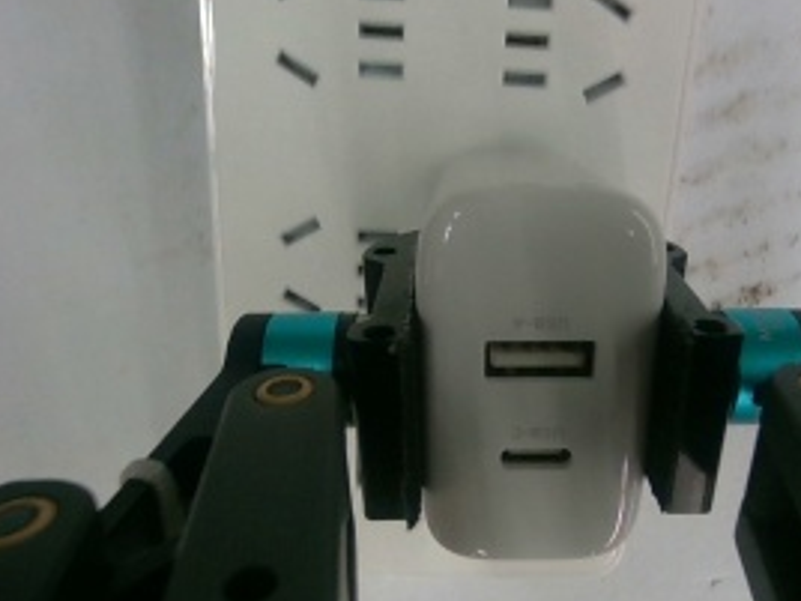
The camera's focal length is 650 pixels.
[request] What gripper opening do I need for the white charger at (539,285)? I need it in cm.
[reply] 2.4cm.
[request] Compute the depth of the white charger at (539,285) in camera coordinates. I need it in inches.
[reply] 2.7in.
